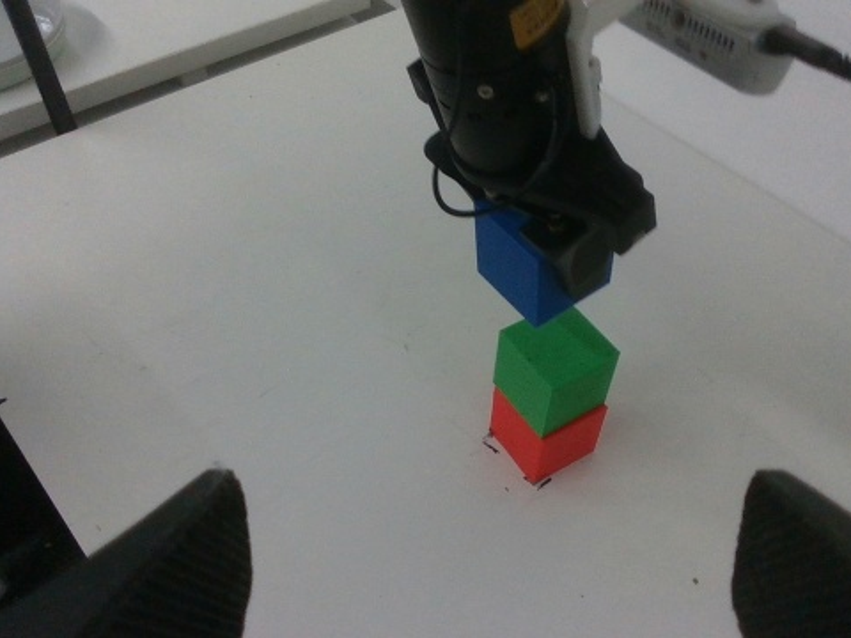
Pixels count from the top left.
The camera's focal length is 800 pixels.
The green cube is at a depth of 43.9 cm.
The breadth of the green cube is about 6.7 cm.
